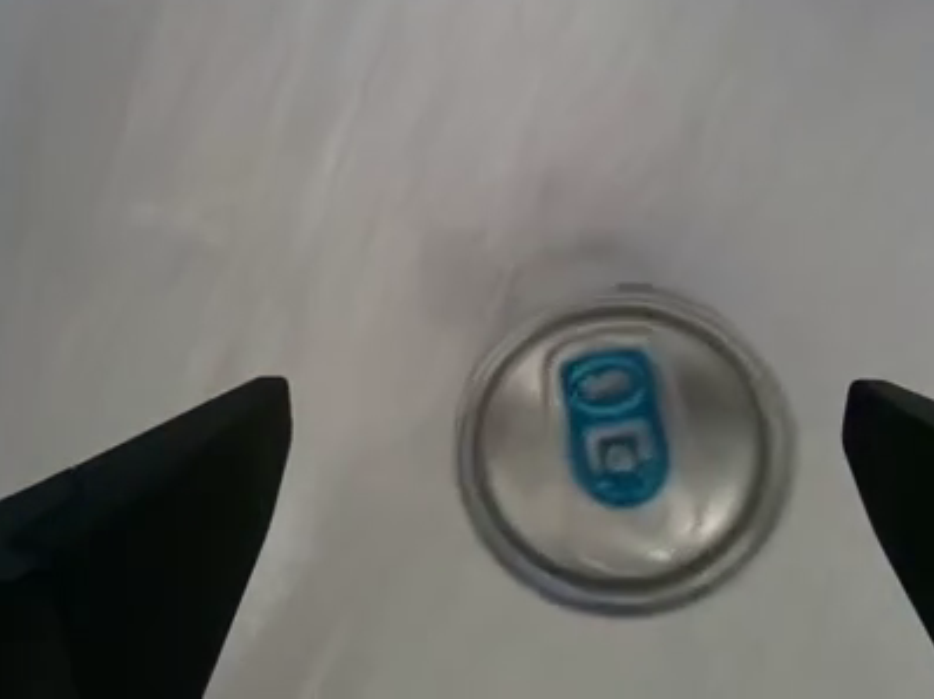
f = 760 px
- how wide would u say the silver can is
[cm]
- about 12 centimetres
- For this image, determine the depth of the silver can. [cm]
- about 26 centimetres
